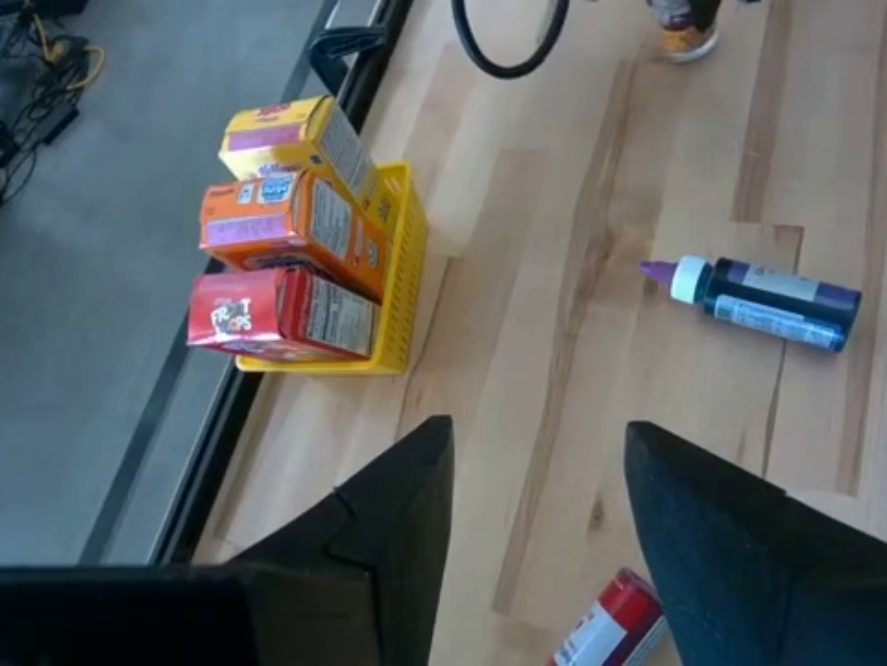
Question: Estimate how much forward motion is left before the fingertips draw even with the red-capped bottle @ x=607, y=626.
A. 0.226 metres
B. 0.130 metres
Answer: B

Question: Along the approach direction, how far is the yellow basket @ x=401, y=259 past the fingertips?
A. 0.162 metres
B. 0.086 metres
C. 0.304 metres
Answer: C

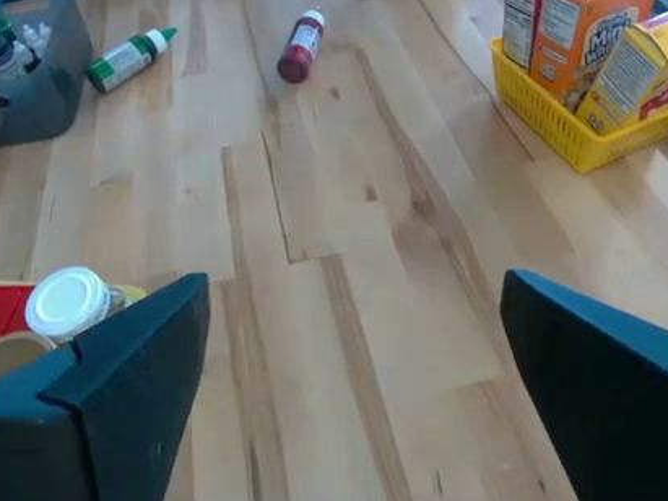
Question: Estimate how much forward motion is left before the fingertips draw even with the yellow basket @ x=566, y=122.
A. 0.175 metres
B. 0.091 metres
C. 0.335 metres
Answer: C

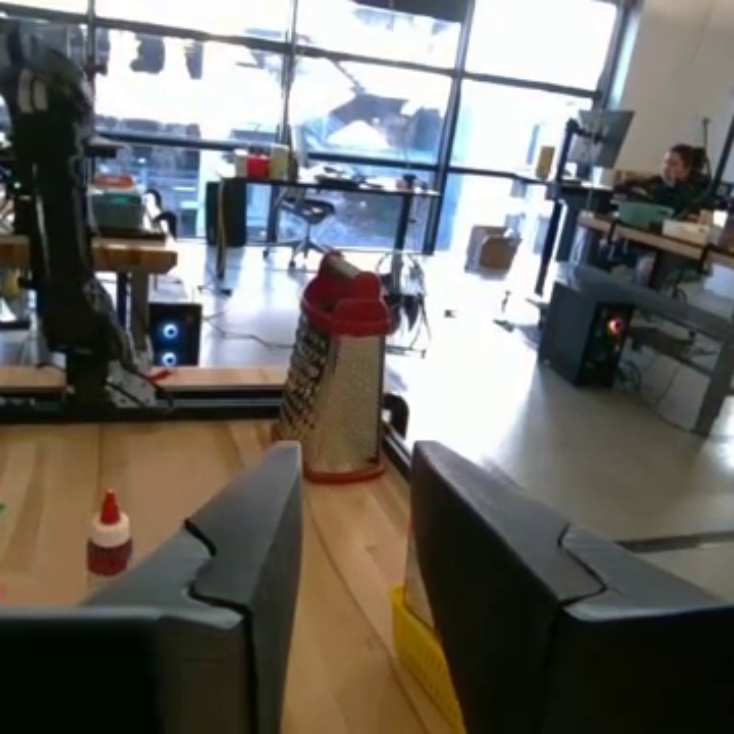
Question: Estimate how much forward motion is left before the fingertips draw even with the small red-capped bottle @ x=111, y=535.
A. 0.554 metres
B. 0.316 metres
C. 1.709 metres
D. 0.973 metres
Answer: B

